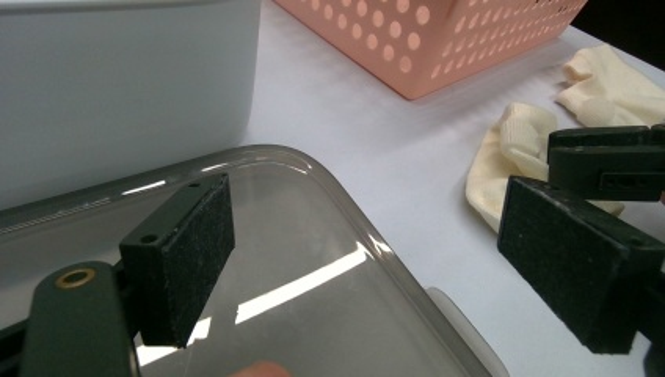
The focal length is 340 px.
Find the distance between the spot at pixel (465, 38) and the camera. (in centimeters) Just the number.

21.0

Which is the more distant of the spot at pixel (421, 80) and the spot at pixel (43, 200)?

spot at pixel (421, 80)

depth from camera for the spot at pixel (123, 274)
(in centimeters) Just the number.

6.4

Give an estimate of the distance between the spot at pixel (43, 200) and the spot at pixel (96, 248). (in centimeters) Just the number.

2.9

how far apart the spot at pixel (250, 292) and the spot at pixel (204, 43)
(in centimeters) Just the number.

8.9

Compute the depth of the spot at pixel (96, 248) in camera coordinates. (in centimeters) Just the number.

12.3

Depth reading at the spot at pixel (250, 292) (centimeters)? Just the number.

12.4

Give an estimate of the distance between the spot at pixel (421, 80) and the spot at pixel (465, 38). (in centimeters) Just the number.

3.6

